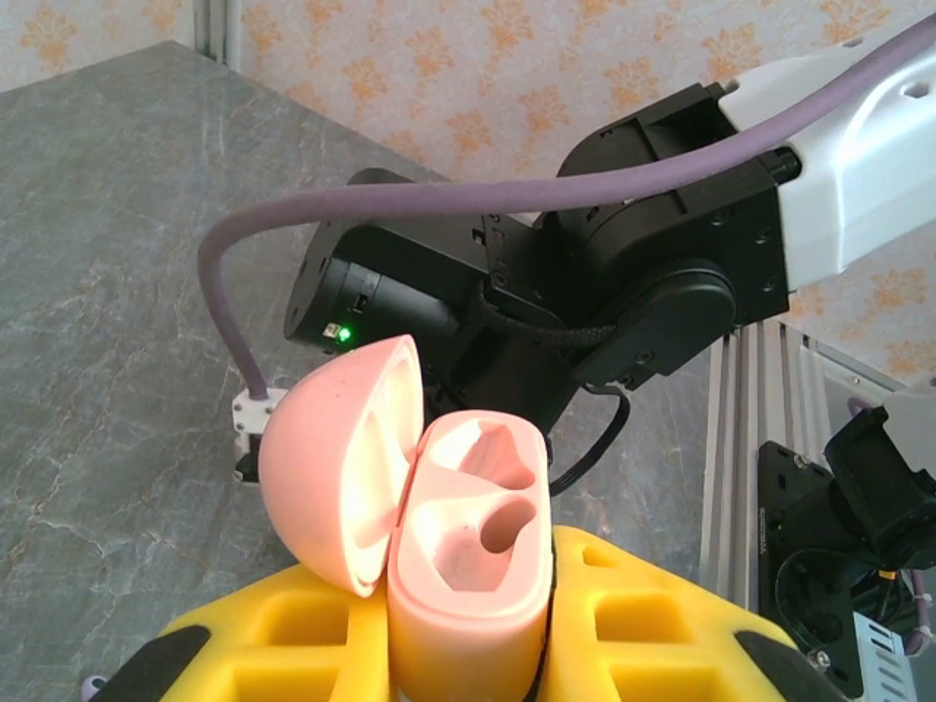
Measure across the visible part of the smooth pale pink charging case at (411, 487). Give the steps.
Physical size: about 4.5 cm
Endpoints: (319, 370), (540, 650)
Apparent size = sqrt((540 - 319)^2 + (650 - 370)^2) = 357 px
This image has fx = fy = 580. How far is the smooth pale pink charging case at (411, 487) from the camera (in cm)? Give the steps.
Distance = focal length * physical size / apparent size = 580 * 4.5 / 357 = 7.3 cm
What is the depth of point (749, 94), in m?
0.185
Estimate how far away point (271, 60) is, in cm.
71.2
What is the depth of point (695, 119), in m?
0.192
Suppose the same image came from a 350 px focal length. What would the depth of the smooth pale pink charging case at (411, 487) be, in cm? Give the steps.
Distance = focal length * physical size / apparent size = 350 * 4.5 / 357 = 4.4 cm
